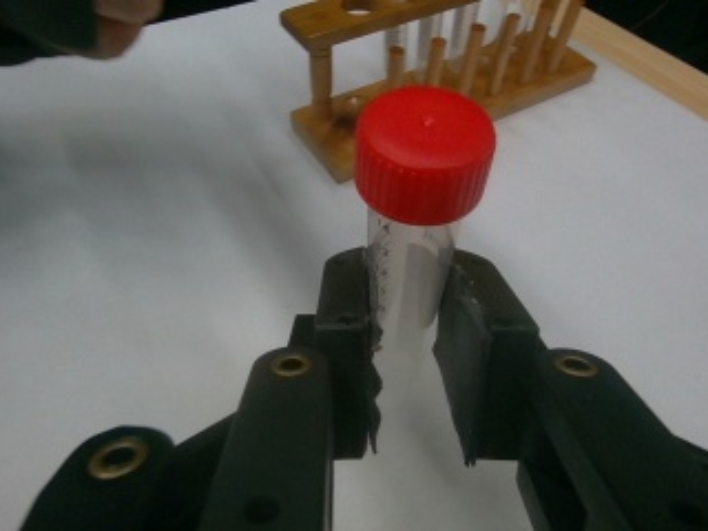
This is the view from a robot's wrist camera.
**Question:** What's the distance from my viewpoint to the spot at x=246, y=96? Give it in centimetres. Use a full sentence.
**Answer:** Looking through the camera, the spot at x=246, y=96 is about 37 cm away.

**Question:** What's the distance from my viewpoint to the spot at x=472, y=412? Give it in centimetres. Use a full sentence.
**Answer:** Looking through the camera, the spot at x=472, y=412 is about 8 cm away.

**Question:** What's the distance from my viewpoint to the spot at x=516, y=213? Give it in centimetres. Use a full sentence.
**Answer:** Looking through the camera, the spot at x=516, y=213 is about 30 cm away.

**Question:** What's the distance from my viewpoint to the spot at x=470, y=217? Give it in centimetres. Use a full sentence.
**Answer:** Looking through the camera, the spot at x=470, y=217 is about 30 cm away.

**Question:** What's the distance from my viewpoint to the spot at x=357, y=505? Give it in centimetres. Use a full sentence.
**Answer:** Looking through the camera, the spot at x=357, y=505 is about 20 cm away.

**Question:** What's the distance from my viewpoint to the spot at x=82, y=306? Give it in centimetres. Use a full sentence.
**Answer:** Looking through the camera, the spot at x=82, y=306 is about 25 cm away.

